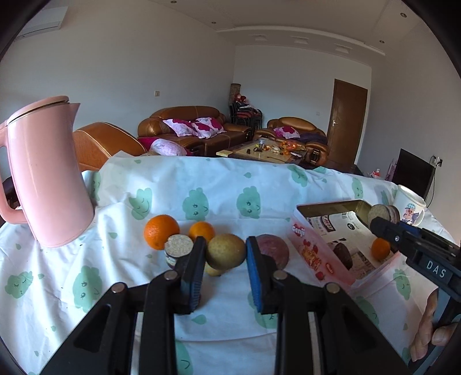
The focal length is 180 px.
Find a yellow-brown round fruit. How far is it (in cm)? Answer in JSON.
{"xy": [226, 251], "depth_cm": 10.4}
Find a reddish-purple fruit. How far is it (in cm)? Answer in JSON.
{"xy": [274, 251], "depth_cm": 17.3}
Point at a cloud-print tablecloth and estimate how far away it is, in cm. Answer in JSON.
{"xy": [219, 185], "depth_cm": 31.2}
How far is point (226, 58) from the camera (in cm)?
341.4
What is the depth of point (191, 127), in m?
2.360
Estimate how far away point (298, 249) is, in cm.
22.9
